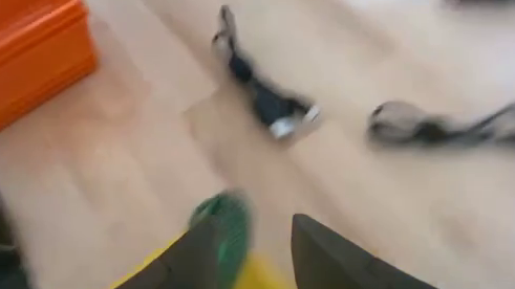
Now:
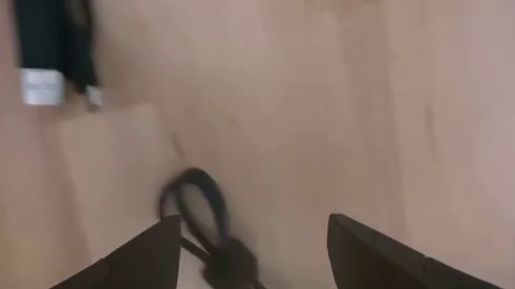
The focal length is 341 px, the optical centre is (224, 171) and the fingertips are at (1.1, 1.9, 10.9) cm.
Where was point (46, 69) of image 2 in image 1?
[284, 114]
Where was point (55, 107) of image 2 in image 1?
[290, 136]
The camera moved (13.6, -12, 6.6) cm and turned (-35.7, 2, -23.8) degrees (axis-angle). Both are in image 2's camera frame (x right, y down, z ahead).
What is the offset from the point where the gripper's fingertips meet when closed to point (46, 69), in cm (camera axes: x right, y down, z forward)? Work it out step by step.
Match in image 1: (284, 114)
Lens distortion: small
Without the rotation = (284, 114) rotated by (35.7, -2, 23.8) degrees = (369, -117)
Disparity in x = 369 − 46 = 323 px
Pixels from centre = 369 − 224 = 145 px
Depth = (focal length × move right − pixels from centre × move ahead) / disparity = (341 × 13.6 − 145 × 6.6) / 323 = (4637.6 − 957) / 323 = 3680.6 / 323 = 11.4 cm
Right of the camera = (x − centre x) × depth / focal length = (46 − 224) × 11.4 / 341 = -6.0 cm
Down from the camera = (y − centre y) × depth / focal length = (69 − 171) × 11.4 / 341 = -3.4 cm
Offset = (right, down, depth) − fingertips = (-6.0, -3.4, 11.4) − (1.1, 1.9, 10.9) = (-7.1, -5.3, 0.5) cm
Between the fingers? no
